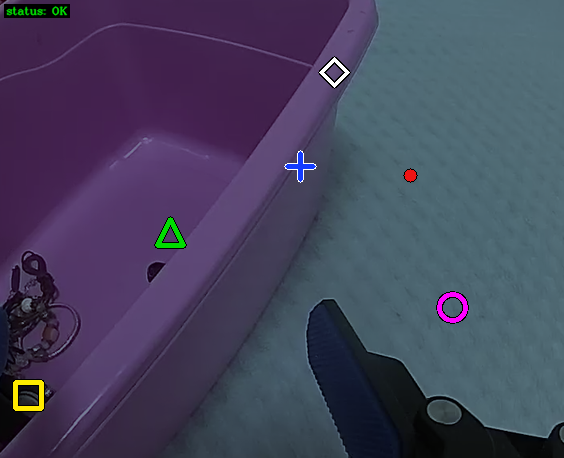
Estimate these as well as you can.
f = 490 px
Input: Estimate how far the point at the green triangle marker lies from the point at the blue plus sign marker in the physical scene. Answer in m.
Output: 0.169 m
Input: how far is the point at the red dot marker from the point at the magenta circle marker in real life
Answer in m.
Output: 0.124 m
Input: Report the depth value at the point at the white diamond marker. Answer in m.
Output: 0.213 m
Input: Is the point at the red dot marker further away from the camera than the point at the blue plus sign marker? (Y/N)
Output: Y
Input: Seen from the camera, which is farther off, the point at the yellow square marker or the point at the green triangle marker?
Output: the point at the green triangle marker
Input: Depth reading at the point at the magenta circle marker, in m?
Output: 0.343 m
